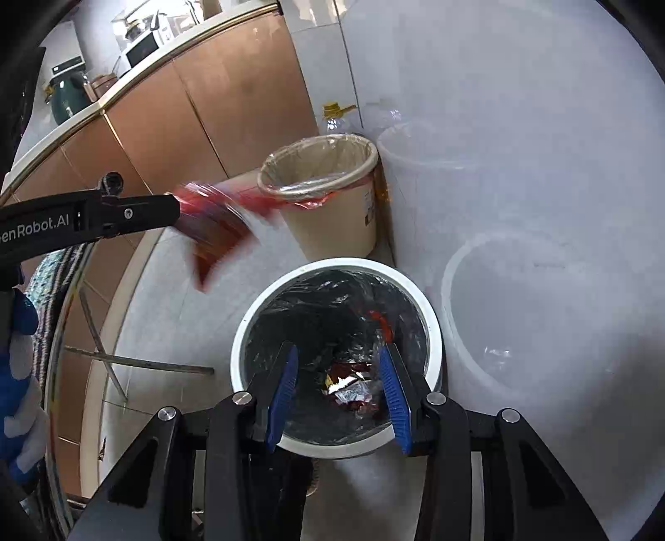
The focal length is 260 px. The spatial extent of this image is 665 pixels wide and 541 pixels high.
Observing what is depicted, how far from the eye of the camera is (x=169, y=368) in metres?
0.490

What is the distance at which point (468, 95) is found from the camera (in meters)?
0.093

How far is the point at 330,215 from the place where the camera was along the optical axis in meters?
0.511

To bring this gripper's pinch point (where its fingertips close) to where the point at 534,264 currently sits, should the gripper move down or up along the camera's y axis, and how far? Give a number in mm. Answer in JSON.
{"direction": "up", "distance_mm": 45}

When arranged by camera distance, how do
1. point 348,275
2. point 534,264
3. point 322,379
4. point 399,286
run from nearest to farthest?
point 534,264 → point 399,286 → point 348,275 → point 322,379

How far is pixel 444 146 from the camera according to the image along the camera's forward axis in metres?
0.152

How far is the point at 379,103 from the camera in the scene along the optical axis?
336 millimetres

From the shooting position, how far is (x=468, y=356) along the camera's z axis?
19.0cm

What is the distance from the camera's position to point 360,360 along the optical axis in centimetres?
44.3

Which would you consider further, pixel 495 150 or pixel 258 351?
pixel 258 351

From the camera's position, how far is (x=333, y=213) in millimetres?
508

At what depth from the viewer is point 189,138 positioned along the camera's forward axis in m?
0.815

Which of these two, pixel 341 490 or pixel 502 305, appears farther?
pixel 341 490

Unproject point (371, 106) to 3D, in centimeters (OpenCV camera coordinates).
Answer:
(6.5, -34.9, 41.7)

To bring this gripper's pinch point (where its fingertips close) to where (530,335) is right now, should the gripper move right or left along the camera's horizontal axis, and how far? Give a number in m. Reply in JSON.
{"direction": "right", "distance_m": 0.089}

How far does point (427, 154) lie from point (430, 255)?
11.7 centimetres

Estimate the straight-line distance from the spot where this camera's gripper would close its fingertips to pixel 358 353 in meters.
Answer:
0.331

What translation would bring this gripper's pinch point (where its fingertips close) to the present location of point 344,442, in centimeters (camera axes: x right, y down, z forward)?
(0.5, 11.9, 8.8)

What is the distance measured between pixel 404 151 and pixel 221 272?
2.298 ft

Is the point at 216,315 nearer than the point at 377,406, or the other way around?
the point at 377,406

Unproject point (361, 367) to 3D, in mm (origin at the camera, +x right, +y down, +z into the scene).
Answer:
(39, 144, 424)

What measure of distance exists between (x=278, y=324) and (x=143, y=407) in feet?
2.064

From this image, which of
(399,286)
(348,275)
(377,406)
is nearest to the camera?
(399,286)

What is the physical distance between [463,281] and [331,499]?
1.532 feet

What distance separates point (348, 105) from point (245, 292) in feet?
2.132

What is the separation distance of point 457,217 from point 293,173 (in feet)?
1.837

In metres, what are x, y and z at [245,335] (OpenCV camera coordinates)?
(-0.120, 0.066, 0.311)
